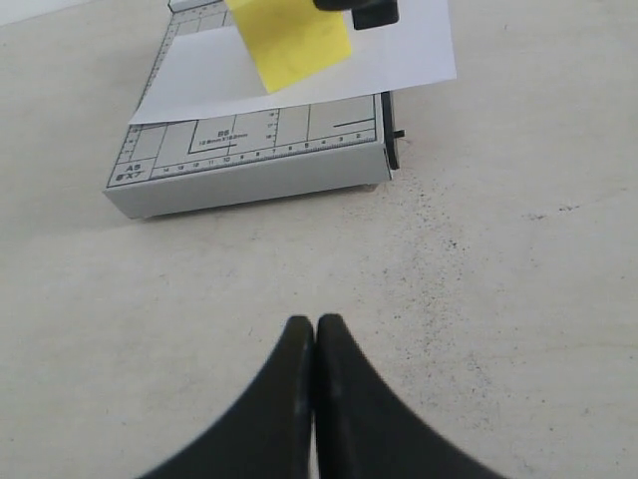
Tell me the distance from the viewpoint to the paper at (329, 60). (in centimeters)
About 31.7 centimeters.
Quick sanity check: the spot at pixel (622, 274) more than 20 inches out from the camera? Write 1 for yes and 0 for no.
0
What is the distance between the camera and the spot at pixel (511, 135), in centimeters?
About 29.0 centimeters.
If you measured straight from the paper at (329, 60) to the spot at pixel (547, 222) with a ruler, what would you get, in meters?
About 0.164 meters.
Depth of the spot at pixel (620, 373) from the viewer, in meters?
About 0.200 meters.
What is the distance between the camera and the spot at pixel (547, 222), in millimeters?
About 250 millimeters.
